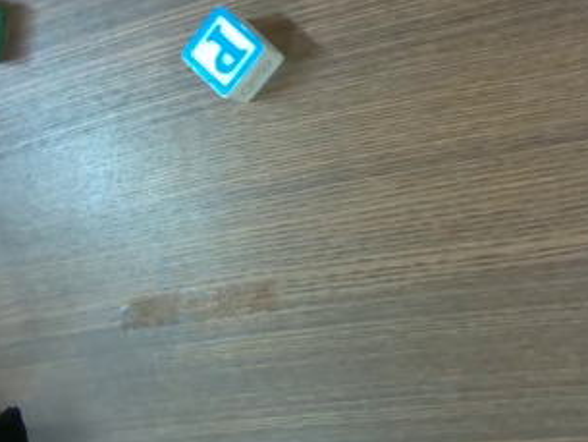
What's the grasp width for the wooden letter cube at <232, 56>? Answer in cm. 3.7 cm
Give me the depth of the wooden letter cube at <232, 56>. Answer in cm. 27.5 cm
